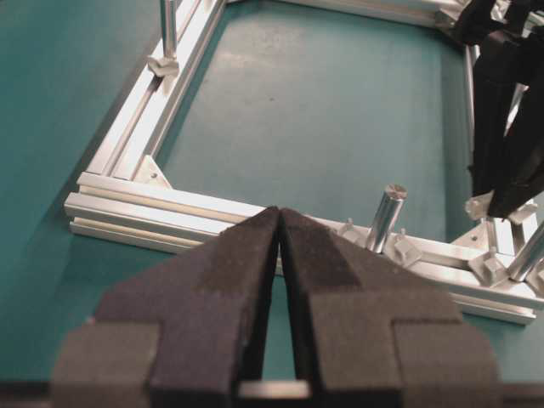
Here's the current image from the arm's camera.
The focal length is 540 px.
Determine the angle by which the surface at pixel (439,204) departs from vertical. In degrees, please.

90°.

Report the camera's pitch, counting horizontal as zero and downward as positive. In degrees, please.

49°.

